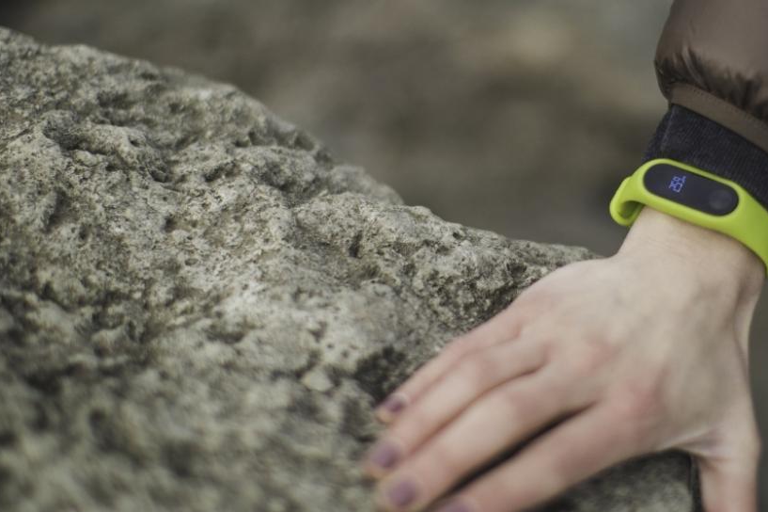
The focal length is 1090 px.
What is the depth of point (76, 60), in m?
0.451
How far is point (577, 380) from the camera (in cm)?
33.6
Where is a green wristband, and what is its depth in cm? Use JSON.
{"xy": [700, 205], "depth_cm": 38.3}
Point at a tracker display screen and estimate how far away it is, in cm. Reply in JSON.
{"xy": [690, 189], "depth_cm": 38.7}
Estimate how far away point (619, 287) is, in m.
0.364
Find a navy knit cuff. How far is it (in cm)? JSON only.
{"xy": [728, 161], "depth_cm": 38.8}
